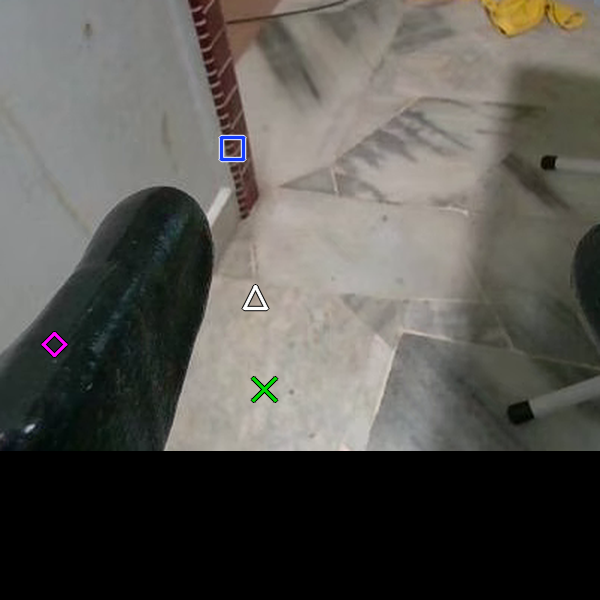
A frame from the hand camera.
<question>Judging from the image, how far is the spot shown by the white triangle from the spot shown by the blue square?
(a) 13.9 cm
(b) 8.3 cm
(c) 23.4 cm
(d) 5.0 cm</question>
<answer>(c) 23.4 cm</answer>
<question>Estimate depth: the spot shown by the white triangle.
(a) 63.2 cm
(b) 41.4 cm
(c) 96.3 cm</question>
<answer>(c) 96.3 cm</answer>
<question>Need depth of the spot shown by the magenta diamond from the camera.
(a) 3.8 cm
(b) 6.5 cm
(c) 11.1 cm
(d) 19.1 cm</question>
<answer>(b) 6.5 cm</answer>
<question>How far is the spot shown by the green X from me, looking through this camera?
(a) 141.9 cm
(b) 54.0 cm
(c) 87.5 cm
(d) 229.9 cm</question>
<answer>(c) 87.5 cm</answer>
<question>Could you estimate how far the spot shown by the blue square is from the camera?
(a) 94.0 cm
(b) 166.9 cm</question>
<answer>(a) 94.0 cm</answer>
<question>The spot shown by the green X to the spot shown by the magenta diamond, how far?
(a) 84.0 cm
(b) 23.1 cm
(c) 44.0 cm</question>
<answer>(a) 84.0 cm</answer>
